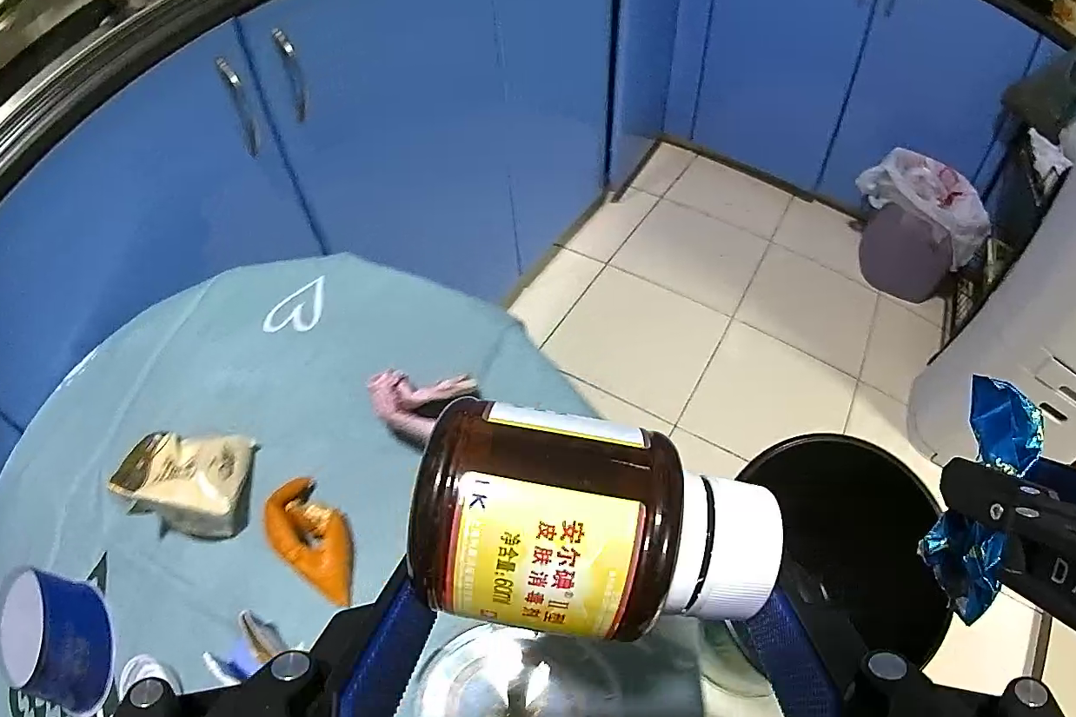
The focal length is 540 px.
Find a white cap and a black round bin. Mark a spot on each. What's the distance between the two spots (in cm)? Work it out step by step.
White cap: at (732, 525), depth ≈ 9.5 cm
Black round bin: at (858, 514), depth ≈ 48.5 cm
Offset in the image plane ≈ 25.2 cm
Depth offset = 48.5 − 9.5 = 39.0 cm
Distance = √(offset in the image plane² + depth offset²) = √(25.2² + 39.0²) = 46.4 cm
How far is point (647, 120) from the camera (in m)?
1.22
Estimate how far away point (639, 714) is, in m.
0.19
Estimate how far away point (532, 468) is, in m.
0.09
